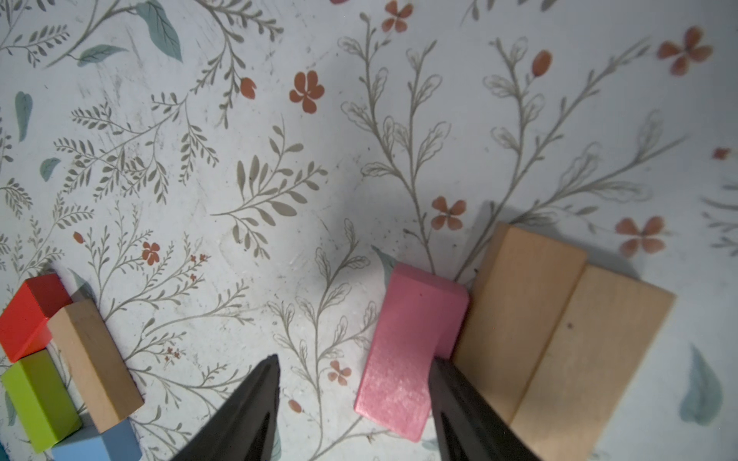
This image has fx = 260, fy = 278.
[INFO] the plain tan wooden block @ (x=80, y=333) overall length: 7.4 cm
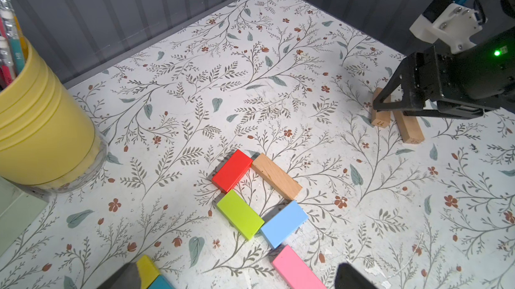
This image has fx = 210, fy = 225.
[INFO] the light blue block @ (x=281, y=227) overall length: 6.1 cm
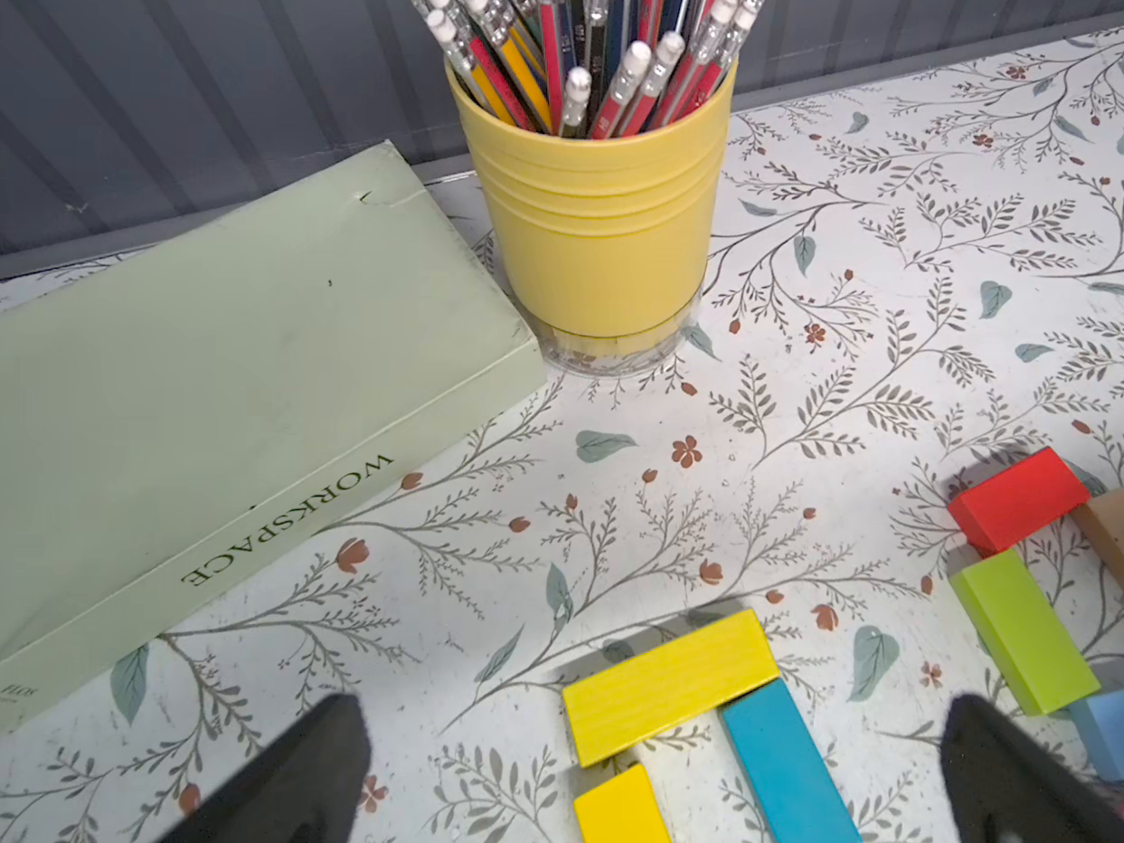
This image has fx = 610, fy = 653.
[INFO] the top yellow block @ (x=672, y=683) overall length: 8.8 cm
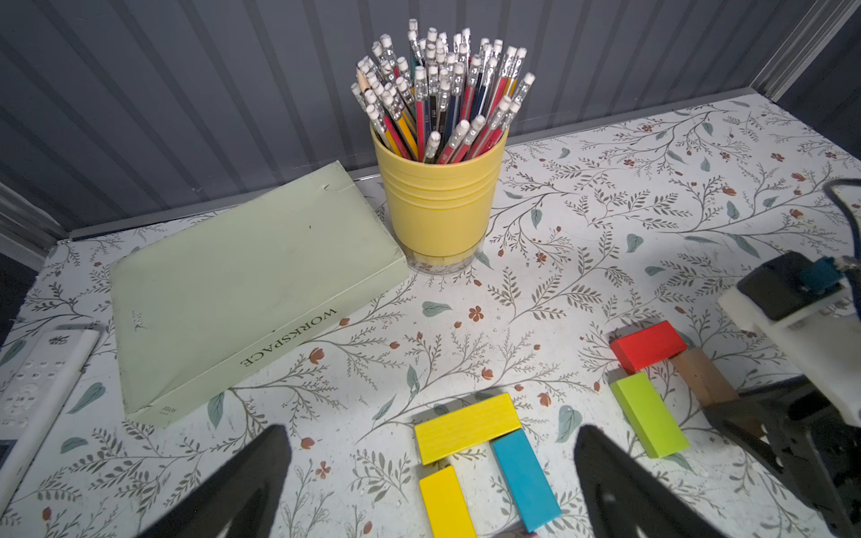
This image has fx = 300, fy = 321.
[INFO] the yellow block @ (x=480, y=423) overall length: 8.9 cm
